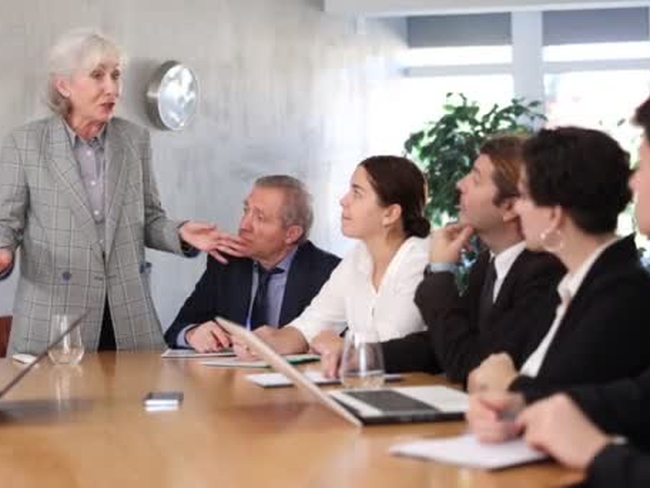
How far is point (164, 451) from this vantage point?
216 cm

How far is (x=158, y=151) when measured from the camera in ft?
19.9

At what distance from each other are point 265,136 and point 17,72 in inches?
101

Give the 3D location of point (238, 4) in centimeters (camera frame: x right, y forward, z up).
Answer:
(-48, 701, 132)

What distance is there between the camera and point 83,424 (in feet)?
8.20

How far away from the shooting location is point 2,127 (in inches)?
191

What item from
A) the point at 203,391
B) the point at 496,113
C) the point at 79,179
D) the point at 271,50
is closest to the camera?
the point at 203,391

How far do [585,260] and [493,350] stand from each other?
47 cm

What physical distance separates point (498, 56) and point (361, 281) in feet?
23.1

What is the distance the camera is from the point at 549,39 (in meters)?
10.4

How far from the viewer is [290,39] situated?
25.3ft

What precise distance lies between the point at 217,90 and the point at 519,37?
14.2 feet

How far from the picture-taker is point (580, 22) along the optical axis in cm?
1031

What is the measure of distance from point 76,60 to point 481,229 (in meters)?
1.70

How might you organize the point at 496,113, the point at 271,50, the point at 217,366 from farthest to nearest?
the point at 496,113 > the point at 271,50 > the point at 217,366

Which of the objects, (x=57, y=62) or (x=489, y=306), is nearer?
(x=489, y=306)

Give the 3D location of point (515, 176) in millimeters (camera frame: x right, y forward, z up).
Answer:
(473, 3130, 168)

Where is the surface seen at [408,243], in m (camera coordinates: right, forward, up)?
(0.24, 3.65, 0.00)

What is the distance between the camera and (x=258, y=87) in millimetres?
7249

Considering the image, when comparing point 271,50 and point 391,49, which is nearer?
point 271,50

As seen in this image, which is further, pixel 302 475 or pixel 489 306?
pixel 489 306

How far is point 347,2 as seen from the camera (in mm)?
8077

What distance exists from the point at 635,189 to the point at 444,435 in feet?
1.85
